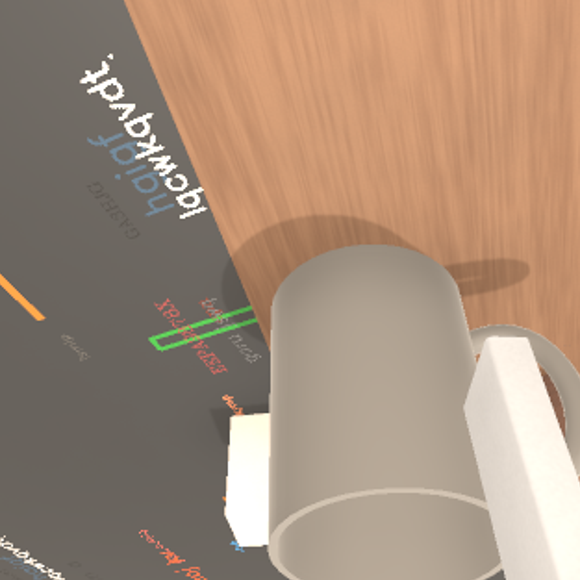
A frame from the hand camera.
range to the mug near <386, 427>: 241 mm.
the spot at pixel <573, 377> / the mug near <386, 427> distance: 86 mm.
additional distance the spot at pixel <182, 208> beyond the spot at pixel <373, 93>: 38 mm.
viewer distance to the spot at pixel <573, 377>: 279 mm.
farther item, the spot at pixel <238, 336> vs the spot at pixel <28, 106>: The spot at pixel <238, 336>.
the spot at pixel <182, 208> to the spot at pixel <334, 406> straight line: 101 mm.
